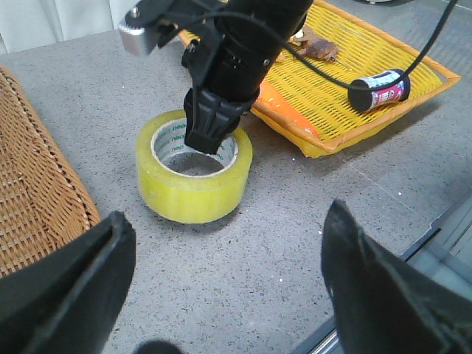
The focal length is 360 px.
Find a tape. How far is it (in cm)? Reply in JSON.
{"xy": [175, 189], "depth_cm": 31.2}
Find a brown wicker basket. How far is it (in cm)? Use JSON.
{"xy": [48, 209], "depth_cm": 34.9}
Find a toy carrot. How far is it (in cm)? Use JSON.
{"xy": [269, 96], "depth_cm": 48.8}
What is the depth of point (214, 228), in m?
0.378
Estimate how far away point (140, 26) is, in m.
0.281
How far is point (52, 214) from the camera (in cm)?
34.5
